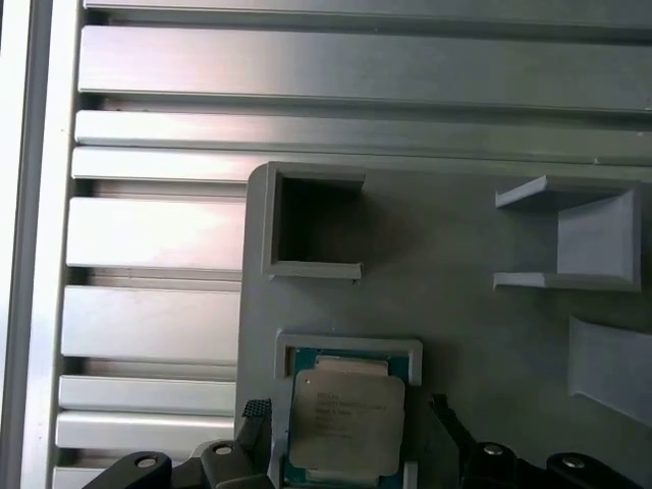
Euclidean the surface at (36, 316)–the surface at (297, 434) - 128 mm
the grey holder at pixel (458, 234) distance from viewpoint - 173 mm
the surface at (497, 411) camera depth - 170 mm
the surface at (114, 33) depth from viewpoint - 185 mm
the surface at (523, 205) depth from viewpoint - 164 mm
